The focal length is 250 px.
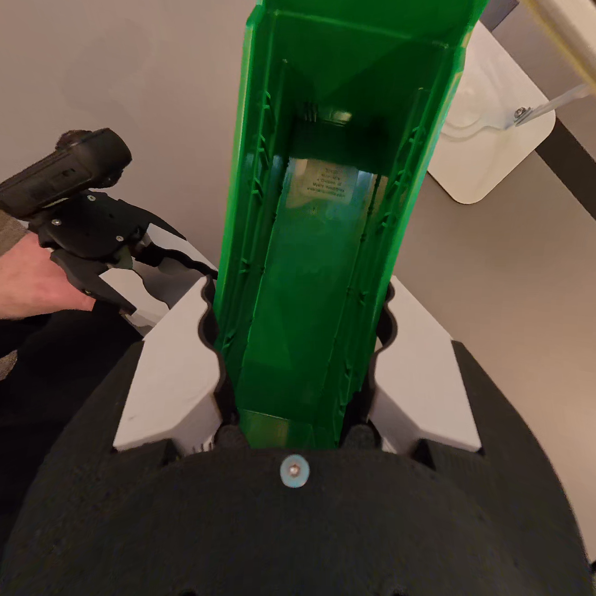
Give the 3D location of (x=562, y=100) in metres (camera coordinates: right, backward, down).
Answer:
(0.258, -0.244, -0.193)

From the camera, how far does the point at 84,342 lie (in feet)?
1.24

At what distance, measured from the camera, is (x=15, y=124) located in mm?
345

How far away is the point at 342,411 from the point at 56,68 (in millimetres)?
551

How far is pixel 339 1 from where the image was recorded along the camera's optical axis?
0.13 meters

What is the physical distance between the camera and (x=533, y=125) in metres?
0.33

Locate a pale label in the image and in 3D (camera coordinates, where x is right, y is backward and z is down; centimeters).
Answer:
(325, 187), at (2.3, -20.7, -9.2)

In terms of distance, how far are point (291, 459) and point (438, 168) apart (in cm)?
40.5

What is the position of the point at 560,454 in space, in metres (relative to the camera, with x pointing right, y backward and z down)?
(0.398, -0.380, 0.238)

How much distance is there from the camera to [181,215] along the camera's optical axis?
35.5cm

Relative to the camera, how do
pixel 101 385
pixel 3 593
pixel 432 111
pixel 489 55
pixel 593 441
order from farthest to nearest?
pixel 593 441, pixel 489 55, pixel 432 111, pixel 101 385, pixel 3 593

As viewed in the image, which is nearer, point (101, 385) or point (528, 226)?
point (101, 385)

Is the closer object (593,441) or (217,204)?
(217,204)

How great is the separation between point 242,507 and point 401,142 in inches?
8.23

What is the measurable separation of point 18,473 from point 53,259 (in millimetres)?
339

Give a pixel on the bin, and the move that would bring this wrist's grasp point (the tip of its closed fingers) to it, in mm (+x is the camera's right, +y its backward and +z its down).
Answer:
(322, 226), offset (20, -56, -45)

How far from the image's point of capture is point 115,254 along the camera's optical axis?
229mm

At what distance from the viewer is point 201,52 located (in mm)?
334

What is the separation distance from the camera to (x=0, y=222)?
3.324 feet
